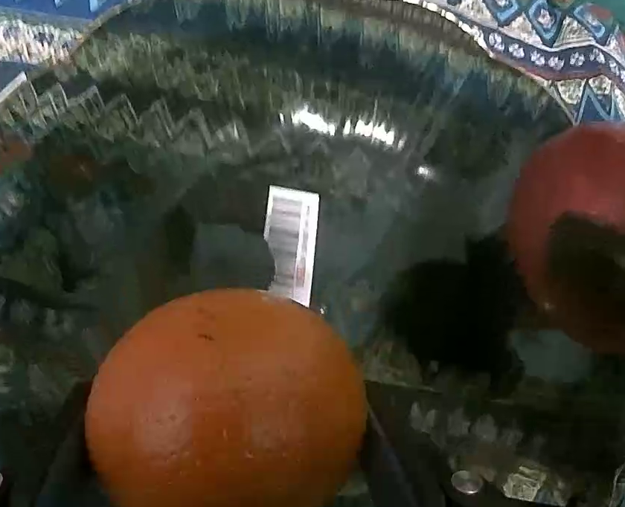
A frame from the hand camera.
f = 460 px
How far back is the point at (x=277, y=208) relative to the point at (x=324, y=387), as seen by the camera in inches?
3 inches
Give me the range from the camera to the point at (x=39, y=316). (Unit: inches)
6 inches
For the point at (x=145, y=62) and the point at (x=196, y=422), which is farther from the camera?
the point at (x=145, y=62)
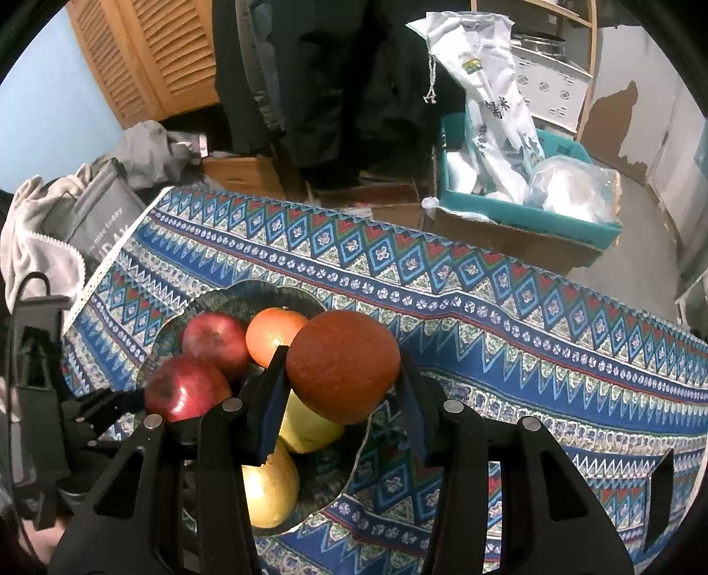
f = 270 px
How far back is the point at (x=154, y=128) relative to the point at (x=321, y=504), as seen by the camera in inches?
17 inches
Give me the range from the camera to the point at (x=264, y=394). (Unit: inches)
3 inches
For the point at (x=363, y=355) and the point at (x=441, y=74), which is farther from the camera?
the point at (x=441, y=74)
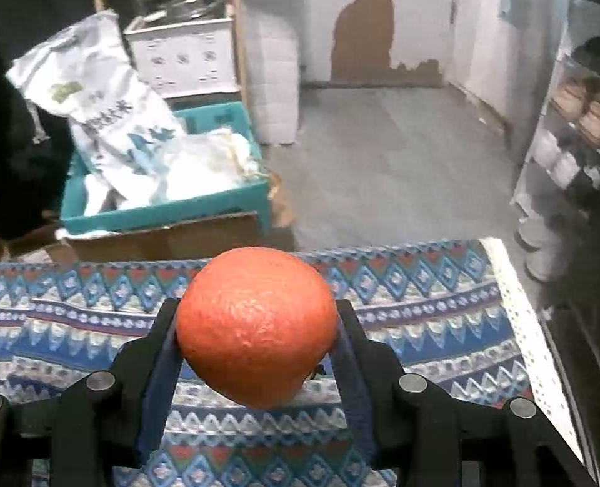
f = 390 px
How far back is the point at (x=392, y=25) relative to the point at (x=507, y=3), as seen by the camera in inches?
12 inches
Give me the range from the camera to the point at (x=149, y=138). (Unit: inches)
25 inches
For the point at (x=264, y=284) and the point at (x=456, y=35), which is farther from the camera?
the point at (x=456, y=35)
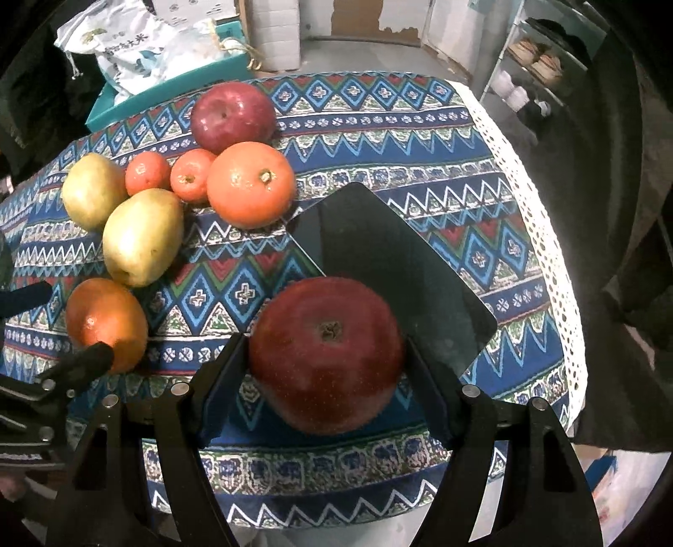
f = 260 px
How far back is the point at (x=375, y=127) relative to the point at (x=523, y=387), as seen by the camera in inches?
4 inches
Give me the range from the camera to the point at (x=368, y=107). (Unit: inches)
9 inches
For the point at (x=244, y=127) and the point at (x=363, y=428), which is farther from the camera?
the point at (x=244, y=127)
